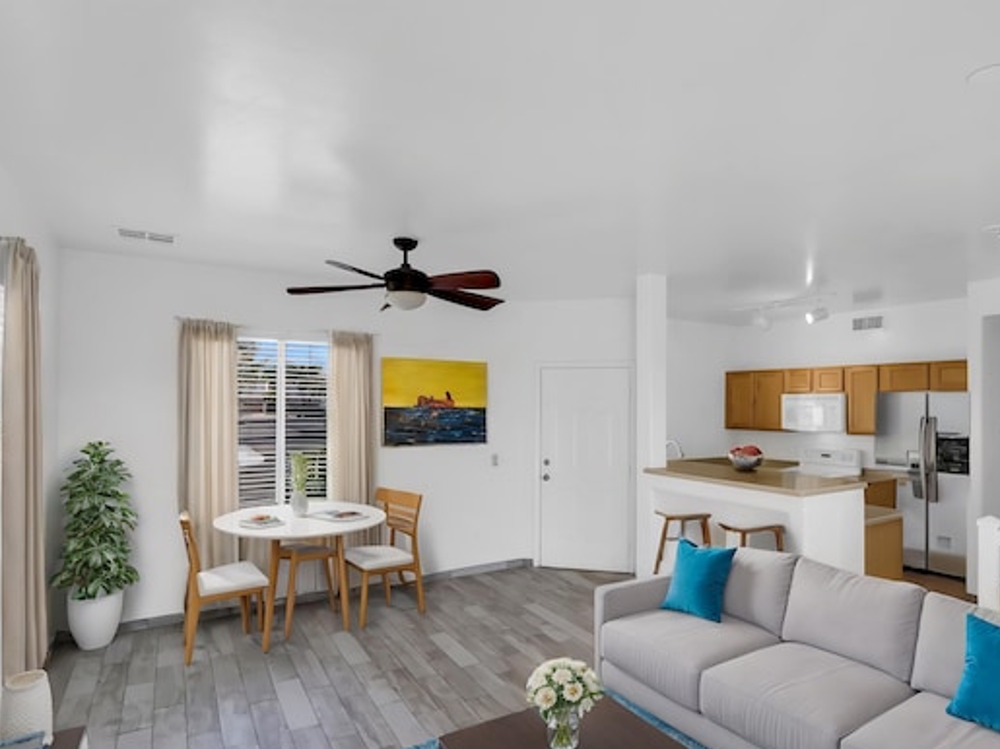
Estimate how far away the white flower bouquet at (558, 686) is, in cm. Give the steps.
Edge pixels: (525, 690), (602, 690)
Physical size: about 24.9 cm
Apparent size = 602 - 525 = 77 px
Focal length: about 630 px
Distance from the camera = focal length * physical size / apparent size = 630 * 24.9 / 77 = 203.7 cm
